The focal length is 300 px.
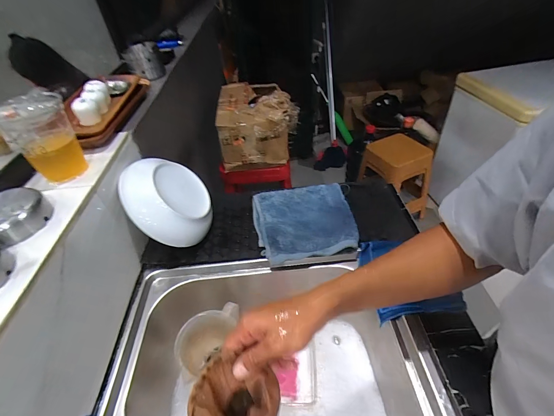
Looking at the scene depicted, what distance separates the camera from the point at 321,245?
0.596 meters

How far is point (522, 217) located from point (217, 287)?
500 millimetres

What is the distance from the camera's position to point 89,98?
0.606m

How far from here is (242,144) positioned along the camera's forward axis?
1.133 m

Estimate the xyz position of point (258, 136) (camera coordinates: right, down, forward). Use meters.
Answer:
(-0.067, -0.256, 1.068)

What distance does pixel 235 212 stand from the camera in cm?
70.8

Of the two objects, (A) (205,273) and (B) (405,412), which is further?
(A) (205,273)

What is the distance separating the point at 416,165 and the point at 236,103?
105.9 centimetres

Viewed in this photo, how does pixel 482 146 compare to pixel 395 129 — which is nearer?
pixel 482 146

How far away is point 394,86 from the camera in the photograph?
2575mm

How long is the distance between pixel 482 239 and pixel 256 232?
415mm

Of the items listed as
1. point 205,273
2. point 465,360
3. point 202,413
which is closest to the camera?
point 202,413

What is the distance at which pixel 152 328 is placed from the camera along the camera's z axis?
1.884 feet

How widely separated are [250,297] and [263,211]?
0.616 ft

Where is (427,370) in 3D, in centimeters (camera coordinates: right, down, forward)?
(21.9, 23.5, 43.2)

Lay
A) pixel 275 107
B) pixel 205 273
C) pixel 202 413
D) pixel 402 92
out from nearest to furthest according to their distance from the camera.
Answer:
pixel 202 413 → pixel 205 273 → pixel 275 107 → pixel 402 92

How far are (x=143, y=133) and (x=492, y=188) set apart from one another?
1.523 m

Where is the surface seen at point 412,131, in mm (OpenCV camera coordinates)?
(942, -532, 2070)

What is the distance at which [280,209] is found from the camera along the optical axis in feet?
2.242

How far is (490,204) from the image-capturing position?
0.324m

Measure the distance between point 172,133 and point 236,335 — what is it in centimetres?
142.3

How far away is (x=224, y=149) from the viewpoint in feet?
3.775
